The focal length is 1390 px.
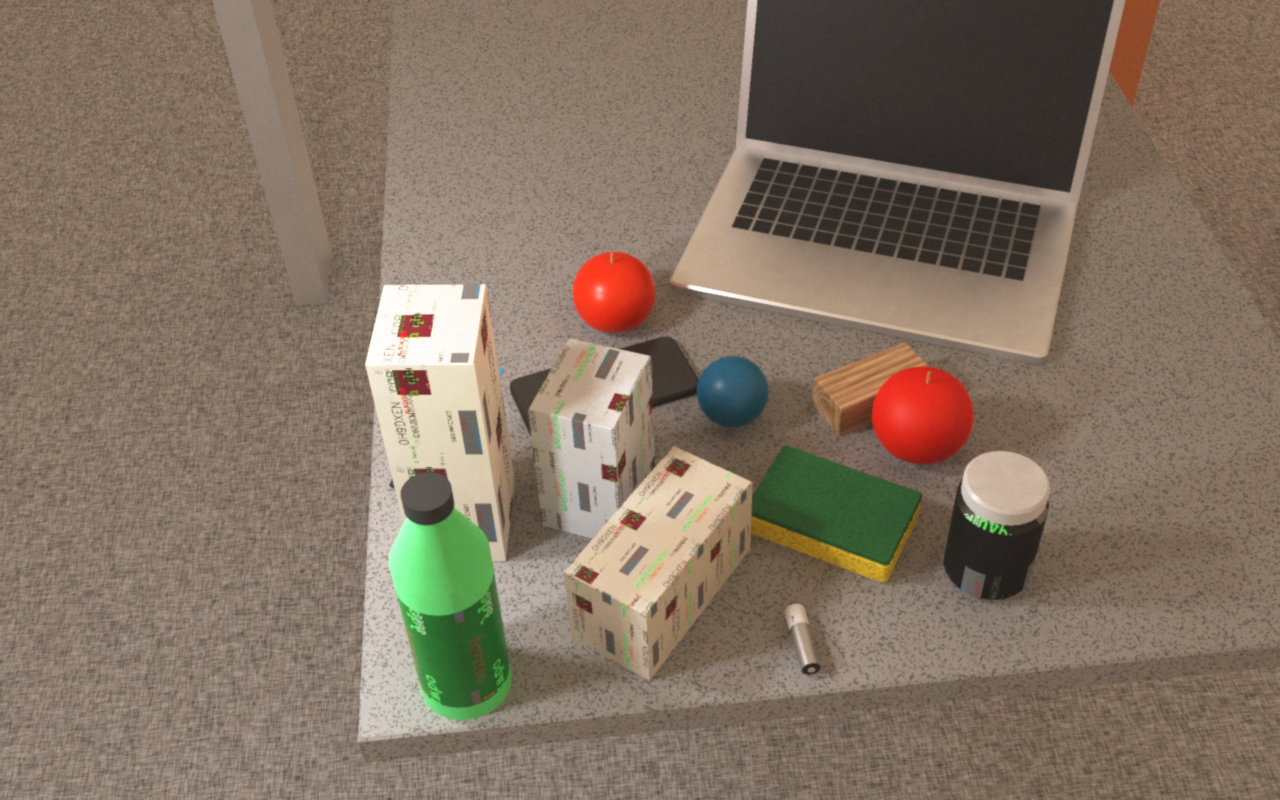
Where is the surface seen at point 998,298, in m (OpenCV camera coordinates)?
(0.307, -0.087, 1.193)

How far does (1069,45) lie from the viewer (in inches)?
47.75

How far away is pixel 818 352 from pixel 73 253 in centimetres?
194.1

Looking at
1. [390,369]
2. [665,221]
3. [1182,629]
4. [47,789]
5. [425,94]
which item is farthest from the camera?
[47,789]

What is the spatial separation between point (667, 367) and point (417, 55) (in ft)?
1.885

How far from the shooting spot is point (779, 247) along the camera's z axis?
1251 mm

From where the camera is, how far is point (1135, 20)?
2588mm

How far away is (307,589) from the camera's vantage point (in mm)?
2071

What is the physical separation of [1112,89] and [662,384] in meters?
0.633

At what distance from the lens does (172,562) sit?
211.5 centimetres

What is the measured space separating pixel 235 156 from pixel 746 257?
6.243ft

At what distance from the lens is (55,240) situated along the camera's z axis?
268.4 cm

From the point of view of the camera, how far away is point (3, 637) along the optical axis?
2.027 metres

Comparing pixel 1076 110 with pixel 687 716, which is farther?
pixel 1076 110

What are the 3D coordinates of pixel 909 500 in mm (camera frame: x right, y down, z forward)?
(197, 73, 1018)

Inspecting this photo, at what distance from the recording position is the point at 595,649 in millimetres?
963

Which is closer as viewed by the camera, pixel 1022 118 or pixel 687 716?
pixel 687 716
